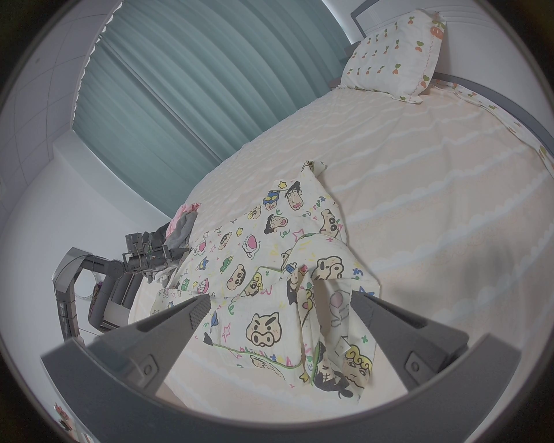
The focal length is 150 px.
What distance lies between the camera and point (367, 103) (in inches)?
15.26

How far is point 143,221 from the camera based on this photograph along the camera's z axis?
198.6 centimetres

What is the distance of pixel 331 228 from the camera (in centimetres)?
20.7

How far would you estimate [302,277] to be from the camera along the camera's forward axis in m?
0.159

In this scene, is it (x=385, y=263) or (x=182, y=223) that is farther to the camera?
(x=182, y=223)

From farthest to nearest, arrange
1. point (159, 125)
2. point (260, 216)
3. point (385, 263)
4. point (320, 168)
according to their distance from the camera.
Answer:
point (159, 125) → point (260, 216) → point (320, 168) → point (385, 263)

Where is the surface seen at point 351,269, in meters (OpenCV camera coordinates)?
(0.081, 0.052, 0.149)

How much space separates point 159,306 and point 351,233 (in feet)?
1.924

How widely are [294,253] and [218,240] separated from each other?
27.1cm

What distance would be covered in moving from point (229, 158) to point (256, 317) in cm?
130.8

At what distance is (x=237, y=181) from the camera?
2.098 feet

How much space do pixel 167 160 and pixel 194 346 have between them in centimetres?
207.1

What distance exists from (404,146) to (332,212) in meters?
0.202

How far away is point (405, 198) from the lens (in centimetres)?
16.5

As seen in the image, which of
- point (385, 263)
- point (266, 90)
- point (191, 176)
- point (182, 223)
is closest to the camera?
point (385, 263)

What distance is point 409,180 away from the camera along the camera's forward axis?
0.172 metres

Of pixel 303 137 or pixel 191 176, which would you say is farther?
pixel 191 176

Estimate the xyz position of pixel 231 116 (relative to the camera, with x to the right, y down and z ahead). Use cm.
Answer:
(-43.0, -100.3, 121.2)

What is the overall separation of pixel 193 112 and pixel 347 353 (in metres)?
1.828

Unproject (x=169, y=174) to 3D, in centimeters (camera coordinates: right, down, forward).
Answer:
(-145.9, -64.2, 170.1)

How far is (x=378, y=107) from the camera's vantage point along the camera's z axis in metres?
0.333

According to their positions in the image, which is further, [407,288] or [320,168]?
[320,168]

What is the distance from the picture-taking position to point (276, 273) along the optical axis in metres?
0.218
